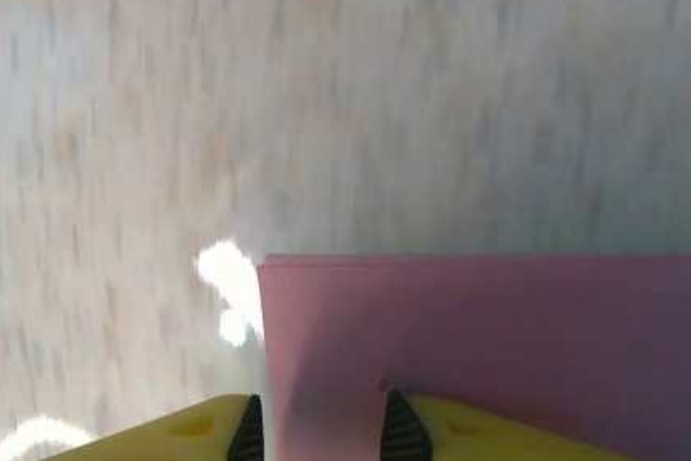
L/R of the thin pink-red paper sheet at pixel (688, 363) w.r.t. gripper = right
